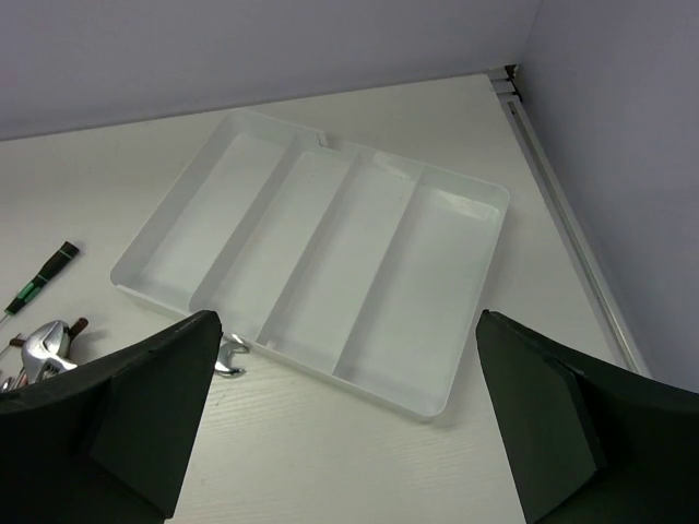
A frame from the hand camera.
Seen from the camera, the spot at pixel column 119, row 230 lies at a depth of 514mm.
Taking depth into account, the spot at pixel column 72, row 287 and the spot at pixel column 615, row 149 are 613mm apart.
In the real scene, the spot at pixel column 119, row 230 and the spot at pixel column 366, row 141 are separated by 326mm, point to point.
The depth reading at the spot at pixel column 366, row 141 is 562mm.
